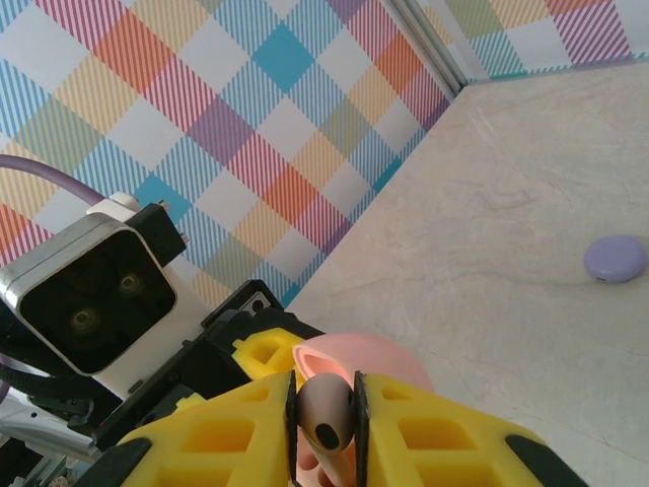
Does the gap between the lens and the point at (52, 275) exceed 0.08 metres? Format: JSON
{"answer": true}

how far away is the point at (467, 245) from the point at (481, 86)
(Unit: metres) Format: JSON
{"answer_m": 0.40}

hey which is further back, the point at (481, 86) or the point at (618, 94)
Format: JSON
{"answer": "point at (481, 86)"}

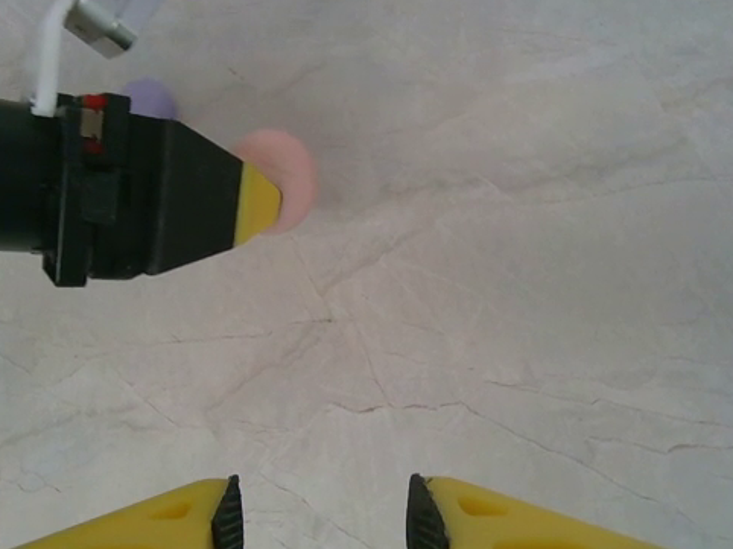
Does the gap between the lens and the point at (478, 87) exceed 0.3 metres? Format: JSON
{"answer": true}

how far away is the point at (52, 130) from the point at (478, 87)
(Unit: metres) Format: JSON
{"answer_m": 0.24}

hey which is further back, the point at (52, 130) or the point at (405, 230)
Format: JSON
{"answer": "point at (405, 230)"}

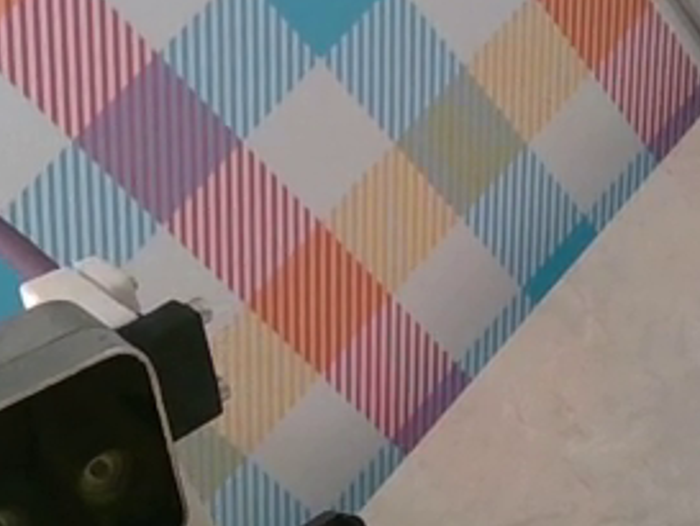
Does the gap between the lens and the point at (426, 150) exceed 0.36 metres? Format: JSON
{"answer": true}

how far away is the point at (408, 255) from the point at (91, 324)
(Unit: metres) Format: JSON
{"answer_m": 0.68}

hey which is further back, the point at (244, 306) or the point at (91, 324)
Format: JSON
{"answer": "point at (244, 306)"}

